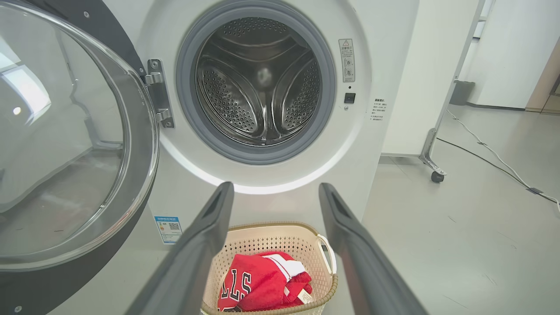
The camera sees the grey gasket located at (186, 87) at a depth of 43.2 centimetres.
The Euclidean distance from the surface at (243, 58) to the grey gasket located at (186, 87) measures 13.7 centimetres.
The camera sees the surface at (171, 174) at a depth of 50.4 centimetres.
Ranking the surface at (333, 66) and the surface at (420, 58) by depth, the farther comes out as the surface at (420, 58).
The range from the camera to the surface at (243, 58) is 46.3 centimetres.
In this image, the depth of the surface at (215, 57) is roughly 45.6 centimetres.
